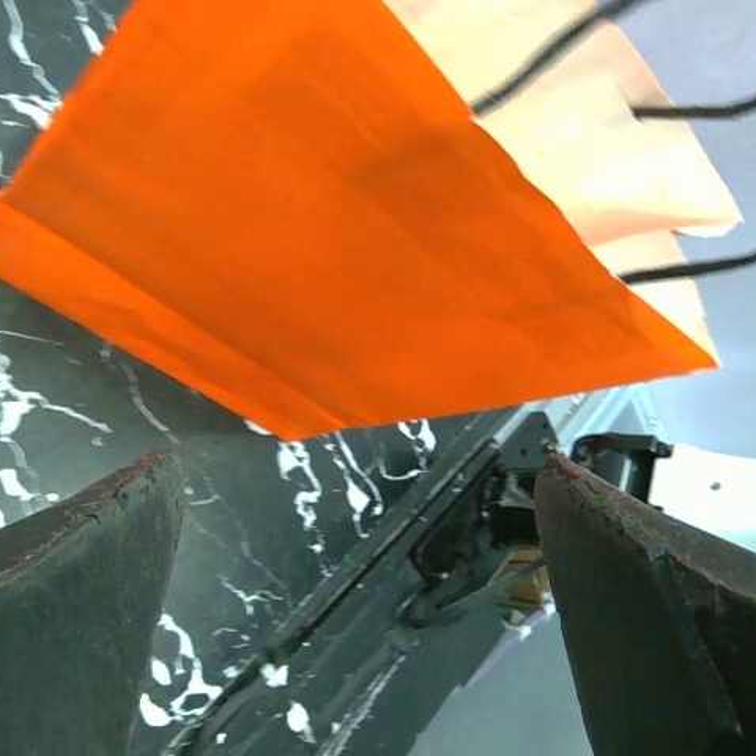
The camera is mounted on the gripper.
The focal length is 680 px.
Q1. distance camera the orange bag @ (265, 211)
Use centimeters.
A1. Estimated at 23.1 centimeters.

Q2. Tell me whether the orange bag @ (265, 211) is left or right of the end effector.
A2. Left, judging by the image.

